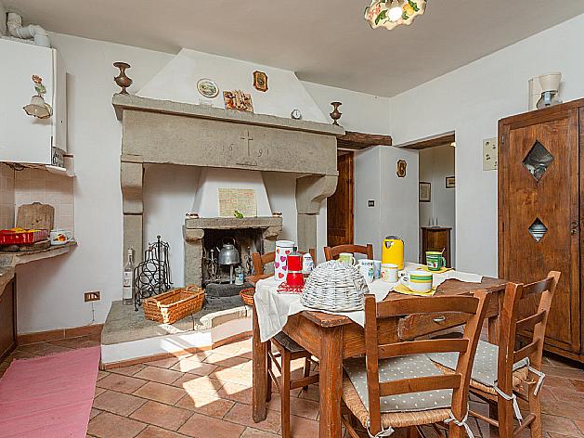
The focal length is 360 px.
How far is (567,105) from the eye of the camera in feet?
8.27

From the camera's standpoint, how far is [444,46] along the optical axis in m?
3.48

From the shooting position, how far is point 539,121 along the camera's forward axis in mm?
2690

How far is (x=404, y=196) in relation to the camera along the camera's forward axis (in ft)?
16.4

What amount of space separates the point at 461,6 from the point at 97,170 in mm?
3452

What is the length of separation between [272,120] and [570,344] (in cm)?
308

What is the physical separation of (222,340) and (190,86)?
2364mm

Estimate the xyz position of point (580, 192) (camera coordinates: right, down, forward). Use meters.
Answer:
(1.99, -0.18, 2.47)

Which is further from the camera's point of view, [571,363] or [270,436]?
[571,363]

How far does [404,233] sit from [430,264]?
3.02 metres

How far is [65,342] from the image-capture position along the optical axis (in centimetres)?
316

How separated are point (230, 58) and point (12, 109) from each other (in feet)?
6.56

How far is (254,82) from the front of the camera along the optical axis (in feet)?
12.5

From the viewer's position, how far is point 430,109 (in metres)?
4.39

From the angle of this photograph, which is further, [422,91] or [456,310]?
[422,91]

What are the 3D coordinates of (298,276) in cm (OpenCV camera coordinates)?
(3, 27, 164)

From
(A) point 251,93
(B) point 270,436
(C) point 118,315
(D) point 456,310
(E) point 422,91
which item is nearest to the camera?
(D) point 456,310

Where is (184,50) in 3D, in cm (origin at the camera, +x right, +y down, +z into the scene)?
(-106, -165, 350)

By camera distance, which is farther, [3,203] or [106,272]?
[106,272]

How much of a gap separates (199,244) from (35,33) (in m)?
2.21

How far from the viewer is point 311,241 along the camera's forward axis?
446 cm

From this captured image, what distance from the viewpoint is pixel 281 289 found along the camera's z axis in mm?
1586

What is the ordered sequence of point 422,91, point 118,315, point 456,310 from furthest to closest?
1. point 422,91
2. point 118,315
3. point 456,310
